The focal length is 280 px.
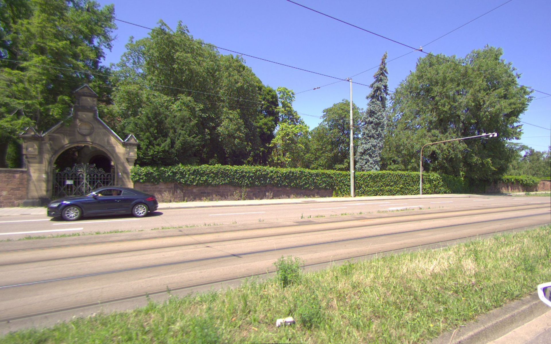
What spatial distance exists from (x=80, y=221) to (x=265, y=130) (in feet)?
100

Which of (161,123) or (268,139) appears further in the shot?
(268,139)

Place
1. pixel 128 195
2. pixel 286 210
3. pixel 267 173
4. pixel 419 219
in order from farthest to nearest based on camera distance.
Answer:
1. pixel 267 173
2. pixel 286 210
3. pixel 128 195
4. pixel 419 219

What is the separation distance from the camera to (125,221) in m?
10.7

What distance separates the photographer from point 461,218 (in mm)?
11742

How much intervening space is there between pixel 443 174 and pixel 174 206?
108ft

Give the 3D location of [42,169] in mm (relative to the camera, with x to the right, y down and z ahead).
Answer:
(-12658, -246, 15223)

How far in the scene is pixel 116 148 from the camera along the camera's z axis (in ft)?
55.8

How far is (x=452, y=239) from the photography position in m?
7.47

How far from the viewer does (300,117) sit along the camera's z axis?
4240 cm

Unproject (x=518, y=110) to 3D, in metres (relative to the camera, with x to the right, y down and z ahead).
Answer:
(27.10, -6.85, 31.83)

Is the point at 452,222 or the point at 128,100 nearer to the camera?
the point at 452,222

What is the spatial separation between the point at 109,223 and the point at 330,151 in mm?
30112

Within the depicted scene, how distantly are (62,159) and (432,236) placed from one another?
122ft

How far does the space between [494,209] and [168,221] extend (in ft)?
55.5

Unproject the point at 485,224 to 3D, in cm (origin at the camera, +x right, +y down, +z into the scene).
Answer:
(749, 175, 1020)

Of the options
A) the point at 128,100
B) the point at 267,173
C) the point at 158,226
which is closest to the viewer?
the point at 158,226

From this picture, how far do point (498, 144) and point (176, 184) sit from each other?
35708 mm

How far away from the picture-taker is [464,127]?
1422 inches

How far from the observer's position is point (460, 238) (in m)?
7.64

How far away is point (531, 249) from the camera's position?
5395 mm

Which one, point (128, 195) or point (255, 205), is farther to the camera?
point (255, 205)

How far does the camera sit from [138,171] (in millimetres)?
17432
